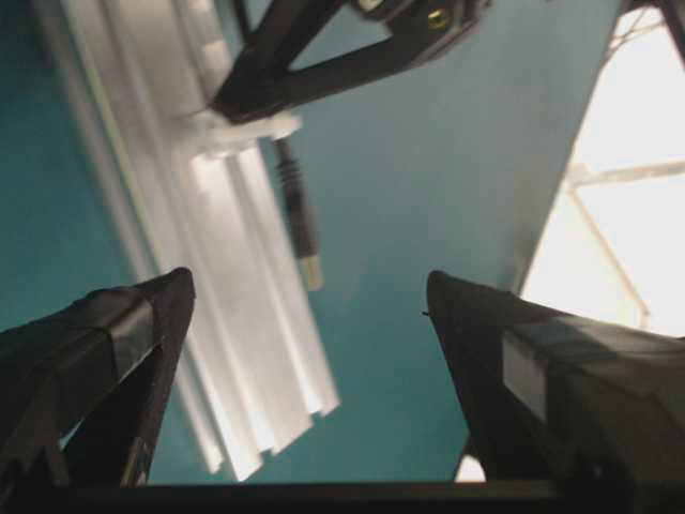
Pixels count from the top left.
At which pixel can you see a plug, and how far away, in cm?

x=304, y=230, 25 cm

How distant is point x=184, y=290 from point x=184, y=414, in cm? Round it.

14 cm

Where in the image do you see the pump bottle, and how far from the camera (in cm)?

not in the image

